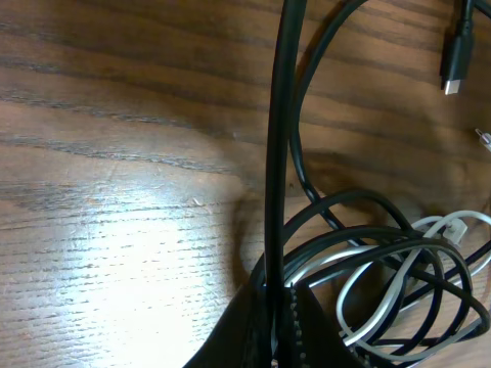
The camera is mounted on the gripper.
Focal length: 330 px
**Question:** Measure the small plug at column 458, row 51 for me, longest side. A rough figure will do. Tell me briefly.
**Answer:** Physically, the small plug at column 458, row 51 is about 0.03 m in length.

